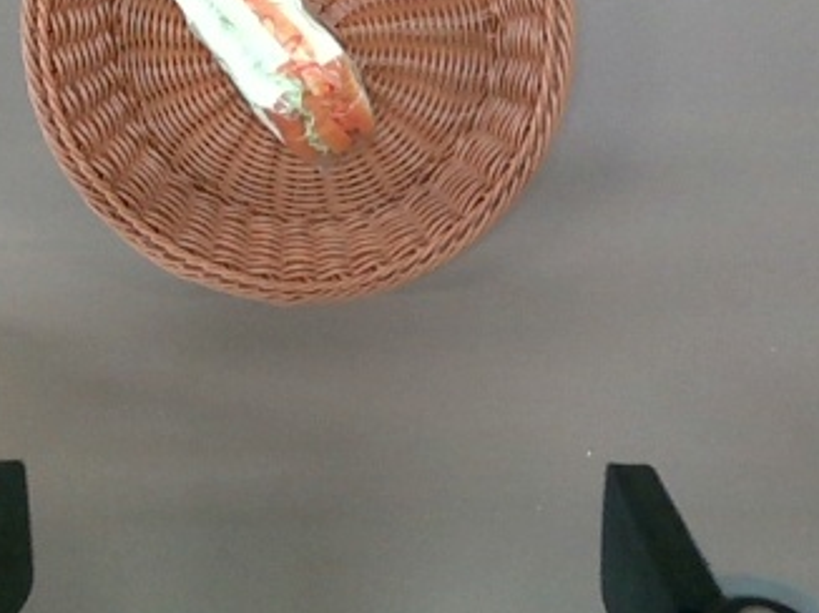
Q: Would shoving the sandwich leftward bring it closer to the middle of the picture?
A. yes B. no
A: B.
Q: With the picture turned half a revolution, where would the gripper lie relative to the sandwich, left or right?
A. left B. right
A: A.
